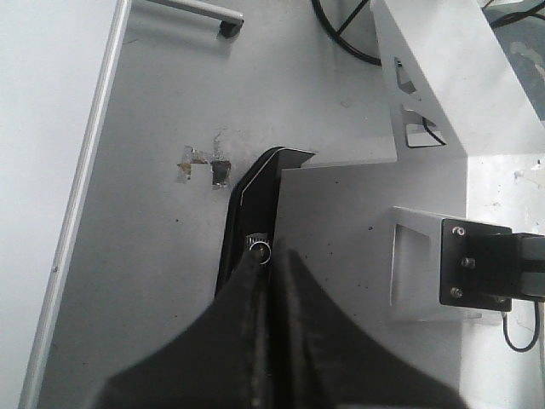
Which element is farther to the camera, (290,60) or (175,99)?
(290,60)

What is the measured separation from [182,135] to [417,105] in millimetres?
745

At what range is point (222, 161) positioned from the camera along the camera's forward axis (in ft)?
3.672

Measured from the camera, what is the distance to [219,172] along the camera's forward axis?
3.650 feet

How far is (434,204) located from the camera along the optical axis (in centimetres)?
52.9

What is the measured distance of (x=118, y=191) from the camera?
105.0 cm

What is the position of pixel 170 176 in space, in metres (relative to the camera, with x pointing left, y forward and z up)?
(0.266, 1.083, 0.023)

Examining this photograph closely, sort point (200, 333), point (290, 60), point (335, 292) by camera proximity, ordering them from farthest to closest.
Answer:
point (290, 60)
point (335, 292)
point (200, 333)

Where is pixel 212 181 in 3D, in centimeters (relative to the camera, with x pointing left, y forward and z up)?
(16.1, 110.4, 1.2)

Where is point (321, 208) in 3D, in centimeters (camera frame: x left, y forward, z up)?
(-8.9, 77.0, -4.2)

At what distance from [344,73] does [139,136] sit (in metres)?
0.615

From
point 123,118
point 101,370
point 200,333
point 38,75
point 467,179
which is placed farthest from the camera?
point 123,118

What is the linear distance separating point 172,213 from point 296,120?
1.408 ft

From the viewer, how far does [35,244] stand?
34.8 centimetres

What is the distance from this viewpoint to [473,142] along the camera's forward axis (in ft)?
1.613

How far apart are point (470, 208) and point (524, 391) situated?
0.674 ft

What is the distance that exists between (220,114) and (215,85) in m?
0.083

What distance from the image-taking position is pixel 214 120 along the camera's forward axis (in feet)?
3.715

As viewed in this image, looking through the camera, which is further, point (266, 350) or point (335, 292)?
point (335, 292)

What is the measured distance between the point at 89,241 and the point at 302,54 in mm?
768

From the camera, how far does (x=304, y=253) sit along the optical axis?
785mm

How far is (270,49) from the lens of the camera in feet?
3.945
